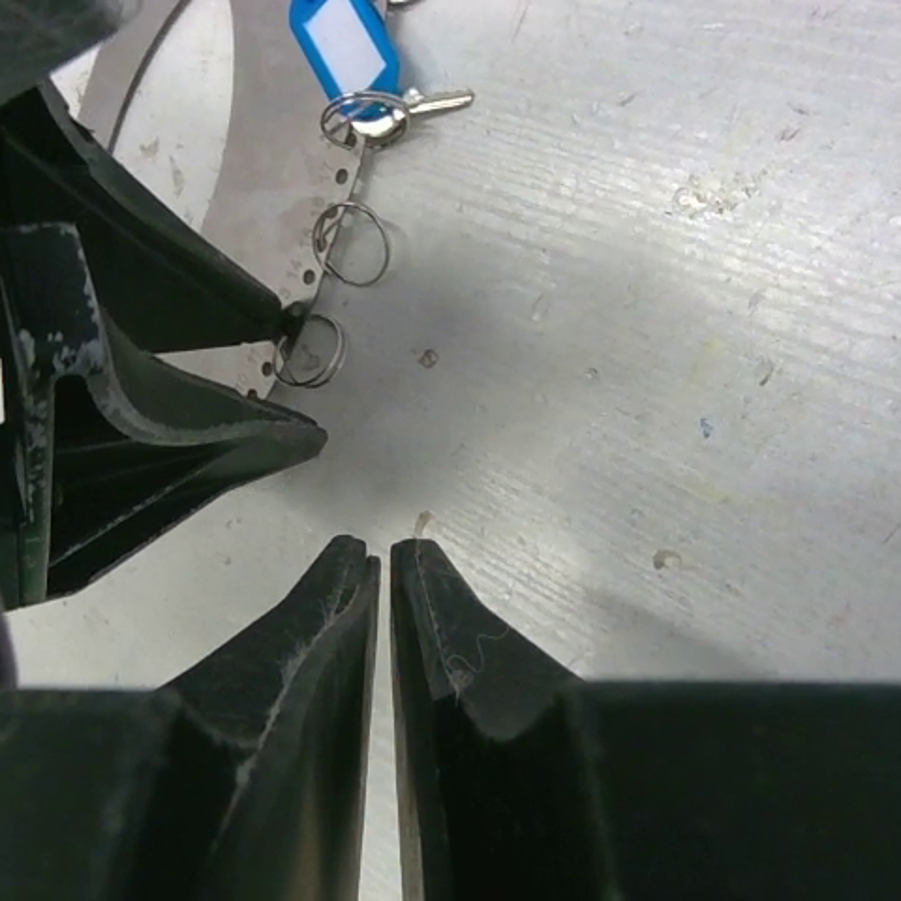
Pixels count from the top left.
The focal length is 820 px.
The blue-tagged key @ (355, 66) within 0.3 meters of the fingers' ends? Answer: Yes
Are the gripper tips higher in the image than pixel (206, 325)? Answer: No
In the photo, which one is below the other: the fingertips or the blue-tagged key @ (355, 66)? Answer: The fingertips
